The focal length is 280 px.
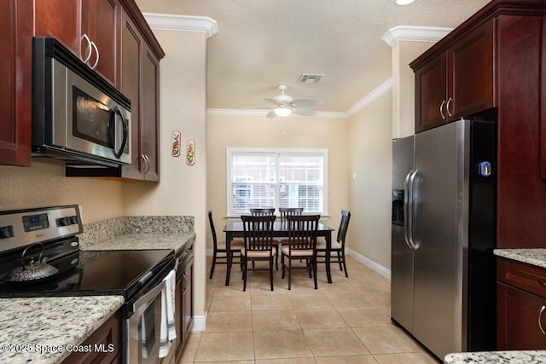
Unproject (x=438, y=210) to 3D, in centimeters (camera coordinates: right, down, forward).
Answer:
(119, 21, 204)

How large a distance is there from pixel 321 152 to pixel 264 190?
4.36ft

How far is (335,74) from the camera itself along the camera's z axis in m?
3.72

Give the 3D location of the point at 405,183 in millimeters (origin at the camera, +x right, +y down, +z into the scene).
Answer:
(1088, 14, 2330)

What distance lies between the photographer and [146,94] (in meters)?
2.20

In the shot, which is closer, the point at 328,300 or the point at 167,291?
the point at 167,291

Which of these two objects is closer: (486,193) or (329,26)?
(486,193)

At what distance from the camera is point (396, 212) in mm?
2578

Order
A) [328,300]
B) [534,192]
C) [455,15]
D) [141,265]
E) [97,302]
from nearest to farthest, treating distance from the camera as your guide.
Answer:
1. [97,302]
2. [141,265]
3. [534,192]
4. [455,15]
5. [328,300]

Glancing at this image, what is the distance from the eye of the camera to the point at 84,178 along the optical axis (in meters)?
1.99

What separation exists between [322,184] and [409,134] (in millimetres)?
2892

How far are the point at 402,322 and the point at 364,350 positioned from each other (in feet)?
1.62

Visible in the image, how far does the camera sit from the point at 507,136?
6.08ft

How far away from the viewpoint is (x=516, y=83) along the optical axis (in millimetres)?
1843

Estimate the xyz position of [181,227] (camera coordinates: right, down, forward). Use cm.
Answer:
(-83, 41, 256)

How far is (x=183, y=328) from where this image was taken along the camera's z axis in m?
2.10

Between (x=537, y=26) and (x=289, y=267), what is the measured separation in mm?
3121

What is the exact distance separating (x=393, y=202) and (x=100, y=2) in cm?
257

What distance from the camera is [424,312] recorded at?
220 centimetres

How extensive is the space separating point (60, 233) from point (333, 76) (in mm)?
3410

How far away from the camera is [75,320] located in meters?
0.86

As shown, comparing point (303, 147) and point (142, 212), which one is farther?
point (303, 147)

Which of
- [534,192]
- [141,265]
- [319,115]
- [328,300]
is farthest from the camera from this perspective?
[319,115]
